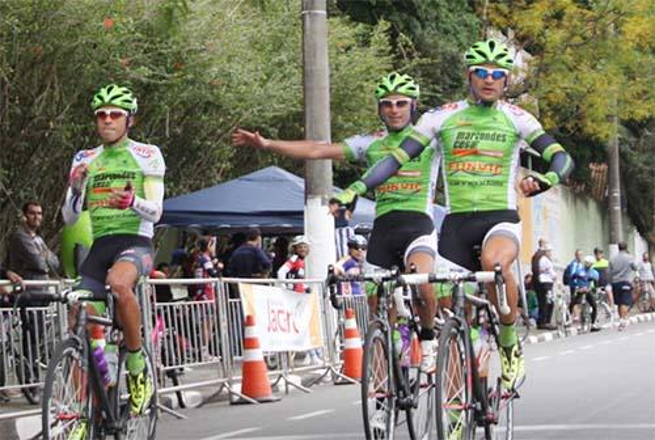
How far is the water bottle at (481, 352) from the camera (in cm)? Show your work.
Edges: (478, 327), (486, 377)
Actual span ≈ 28.9 cm
Span in pixels = √((486 − 478)² + (377 − 327)²) = 51 px
Focal length ≈ 1700 px
Depth = focal length × actual span / span in pixels = 1700 × 28.9 / 51 = 963.3 cm
